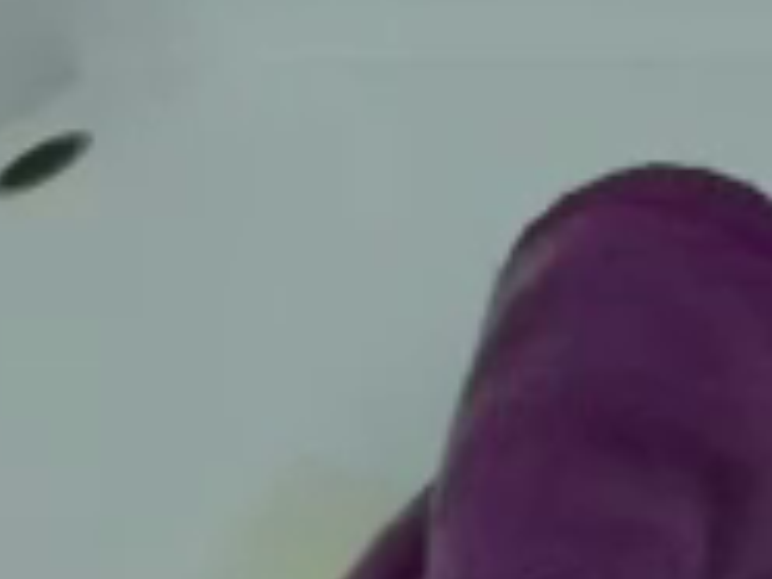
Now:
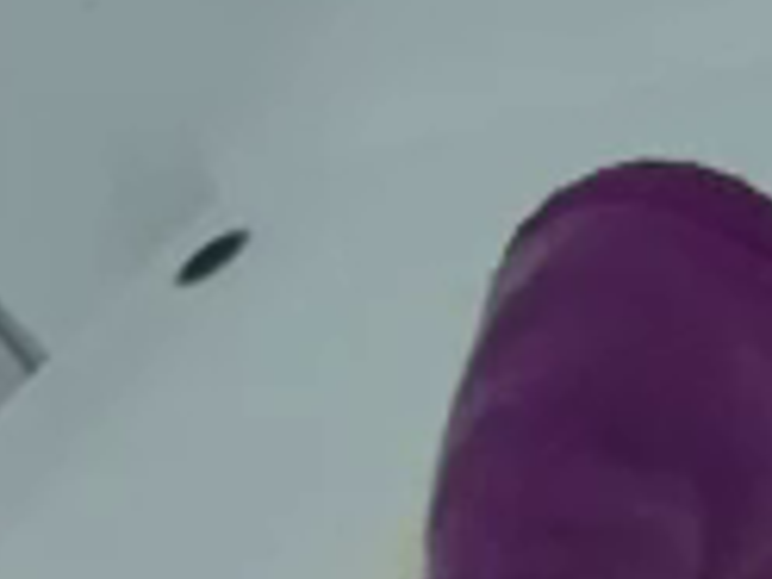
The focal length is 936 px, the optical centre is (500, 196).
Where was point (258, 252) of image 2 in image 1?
[98, 163]
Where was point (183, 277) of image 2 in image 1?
[5, 181]
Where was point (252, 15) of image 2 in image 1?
out of view
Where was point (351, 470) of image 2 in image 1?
[80, 546]
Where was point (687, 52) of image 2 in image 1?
[662, 20]
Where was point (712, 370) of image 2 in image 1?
on the gripper
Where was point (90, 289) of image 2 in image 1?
out of view
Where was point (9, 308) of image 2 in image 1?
out of view
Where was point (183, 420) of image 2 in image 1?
out of view
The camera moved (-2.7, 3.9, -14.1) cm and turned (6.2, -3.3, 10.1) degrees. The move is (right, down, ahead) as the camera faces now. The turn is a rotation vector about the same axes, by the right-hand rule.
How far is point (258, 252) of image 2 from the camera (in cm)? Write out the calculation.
Match in image 1: (98, 163)
Lens distortion: too large to triangulate
Depth by eye ≈ 67.4 cm
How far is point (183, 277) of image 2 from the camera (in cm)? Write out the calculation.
Match in image 1: (5, 181)
Lens distortion: too large to triangulate
Depth by eye ≈ 71.1 cm
